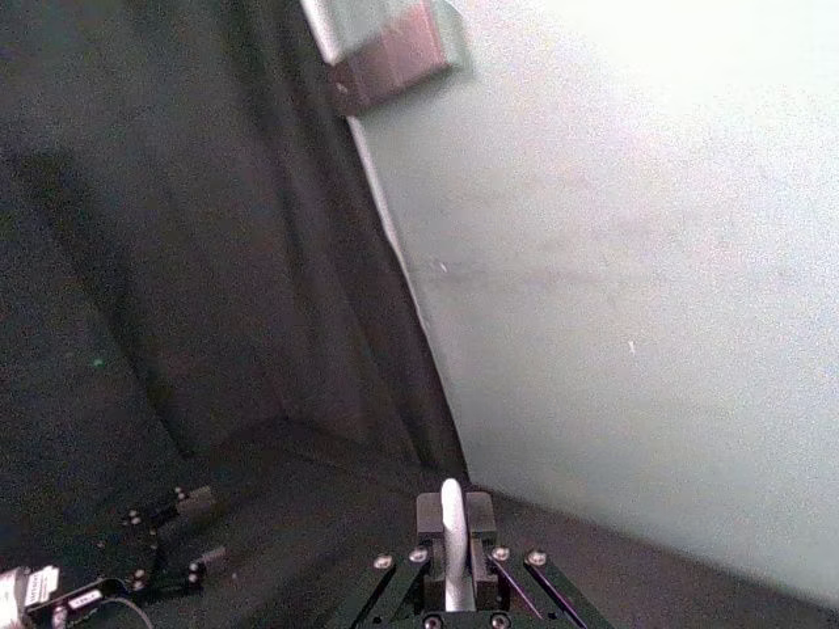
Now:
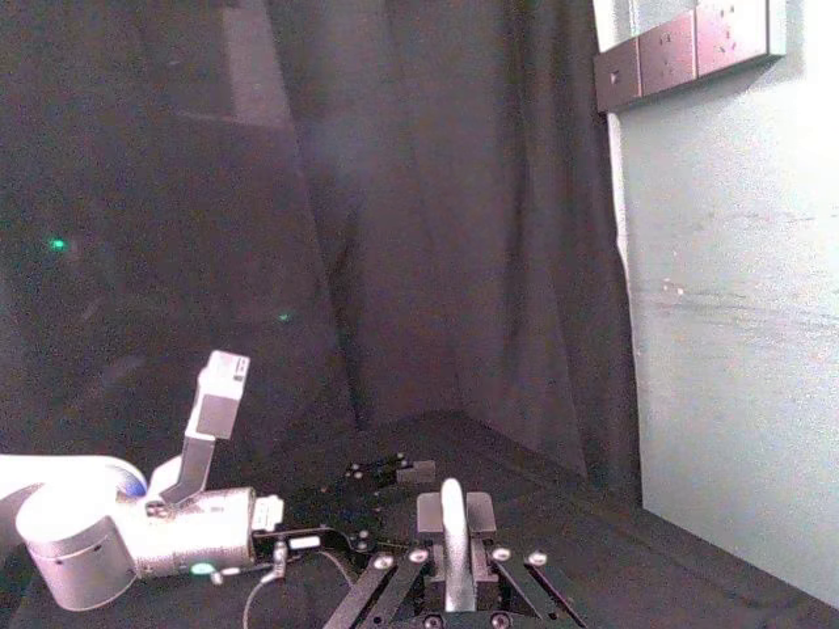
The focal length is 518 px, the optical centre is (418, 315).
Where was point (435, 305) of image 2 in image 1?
[230, 323]
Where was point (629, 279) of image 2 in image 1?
[404, 262]
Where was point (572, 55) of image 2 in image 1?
[301, 69]
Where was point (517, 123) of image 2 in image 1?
[266, 139]
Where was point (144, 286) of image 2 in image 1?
out of view
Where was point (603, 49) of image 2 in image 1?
[327, 60]
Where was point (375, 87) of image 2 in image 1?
[107, 126]
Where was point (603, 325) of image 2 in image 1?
[391, 305]
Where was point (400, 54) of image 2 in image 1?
[126, 90]
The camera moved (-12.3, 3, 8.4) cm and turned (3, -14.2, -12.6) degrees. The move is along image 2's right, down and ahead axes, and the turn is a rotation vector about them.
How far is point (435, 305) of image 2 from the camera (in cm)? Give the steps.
In image 1: (230, 323)
Lens distortion: small
Without the rotation = (230, 323) rotated by (-3, 14.2, 12.6) degrees = (365, 324)
Parallax in x = 365 - 435 = -70 px
Pixels from centre = 365 - 418 = -53 px
Depth = (focal length * move right - pixels from centre * move ahead) / parallax = (518 * (-12.3) - (-53) * 8.4) / (-70) = (-6371.4 - (-445.2)) / (-70) = -5926.2 / (-70) = 84.7 cm
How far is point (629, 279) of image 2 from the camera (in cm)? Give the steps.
In image 1: (404, 262)
Lens distortion: small
Without the rotation = (404, 262) rotated by (-3, 14.2, 12.6) degrees = (542, 301)
Parallax in x = 542 - 629 = -87 px
Pixels from centre = 542 - 418 = 124 px
Depth = (focal length * move right - pixels from centre * move ahead) / parallax = (518 * (-12.3) - 124 * 8.4) / (-87) = (-6371.4 - 1041.6) / (-87) = -7413 / (-87) = 85.2 cm
